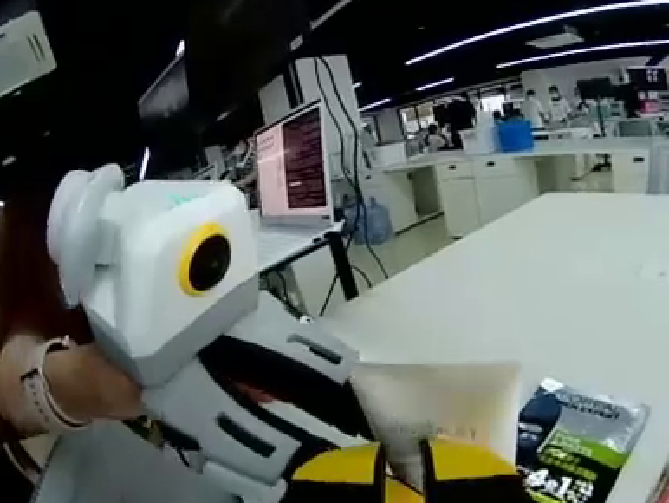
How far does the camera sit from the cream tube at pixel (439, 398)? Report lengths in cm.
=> That's 10.4 centimeters.
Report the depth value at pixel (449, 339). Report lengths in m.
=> The camera is 0.444 meters from pixel (449, 339).
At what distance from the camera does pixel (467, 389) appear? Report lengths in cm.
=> Its depth is about 9.9 centimeters.
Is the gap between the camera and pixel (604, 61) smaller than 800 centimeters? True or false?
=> True.
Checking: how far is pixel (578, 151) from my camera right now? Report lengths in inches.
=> Estimated at 79.0 inches.
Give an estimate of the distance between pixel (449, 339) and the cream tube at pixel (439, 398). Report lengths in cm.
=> It comes to 36.5 centimeters.
